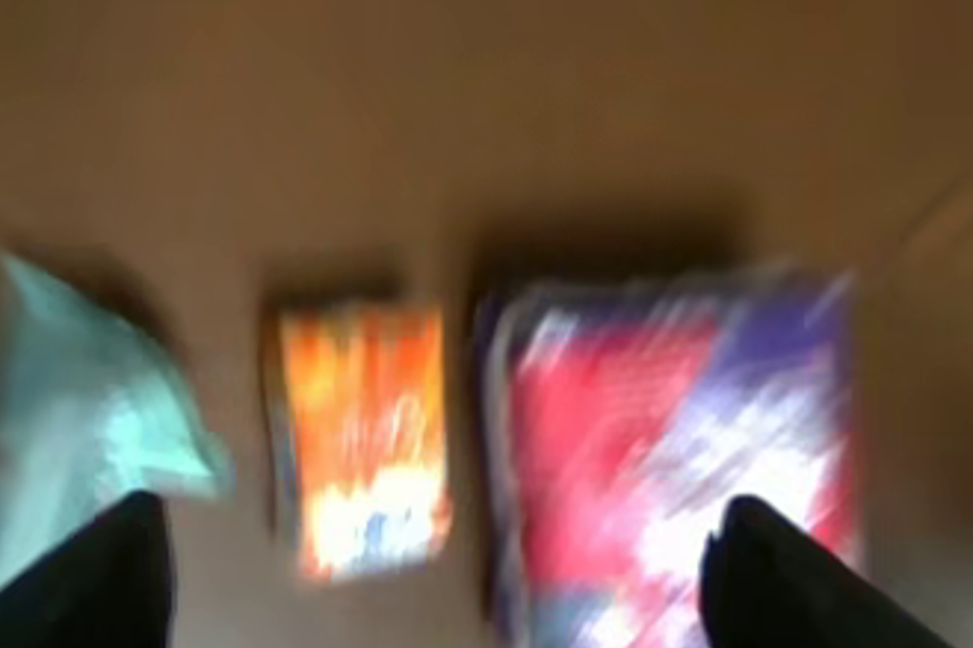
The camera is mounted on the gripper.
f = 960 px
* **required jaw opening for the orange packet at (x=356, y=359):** 5.5 centimeters
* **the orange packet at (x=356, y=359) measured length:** 8.5 centimeters
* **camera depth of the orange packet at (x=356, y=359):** 31.3 centimeters
